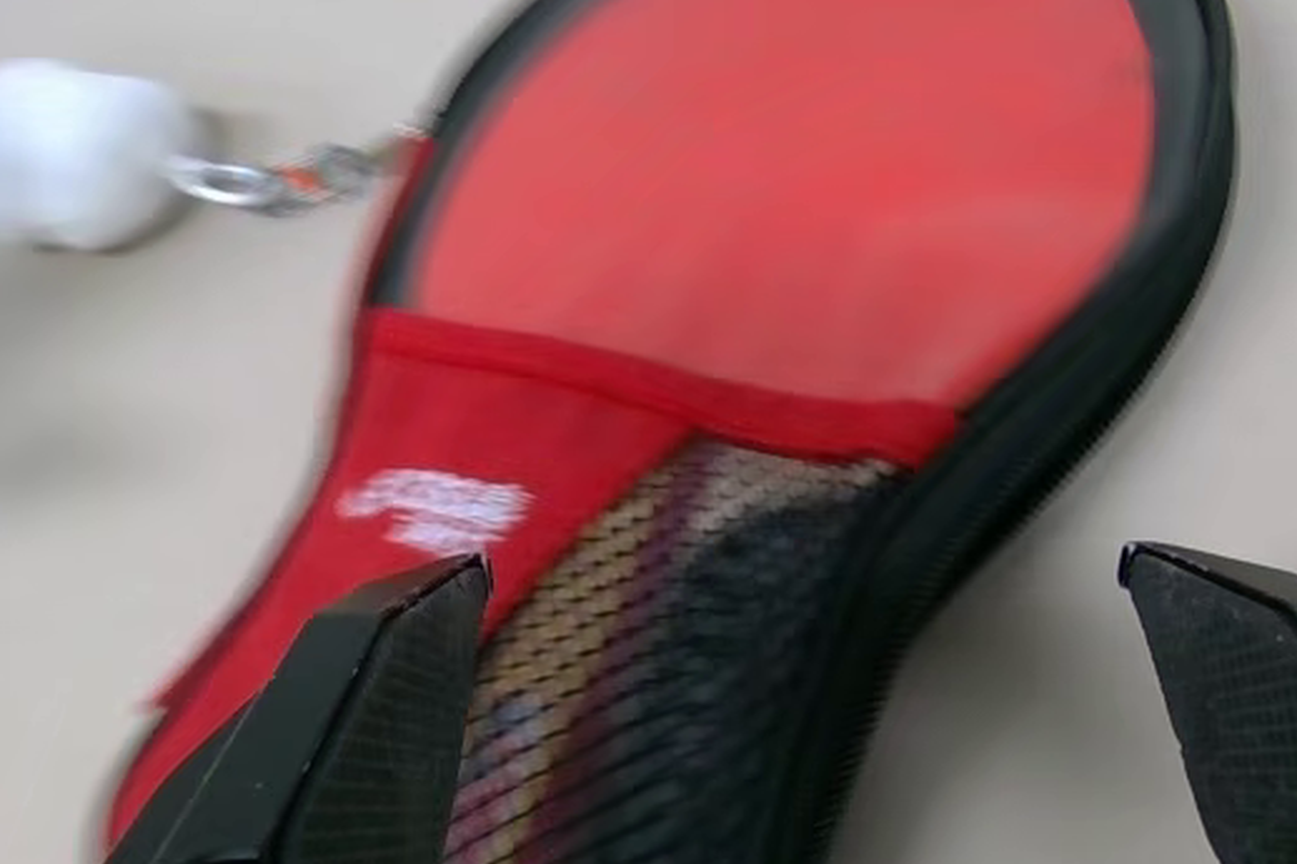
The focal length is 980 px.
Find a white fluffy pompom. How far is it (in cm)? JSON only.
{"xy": [53, 154], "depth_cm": 26.0}
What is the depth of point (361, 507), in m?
0.173
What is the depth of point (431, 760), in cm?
8.5
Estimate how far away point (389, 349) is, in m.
0.187
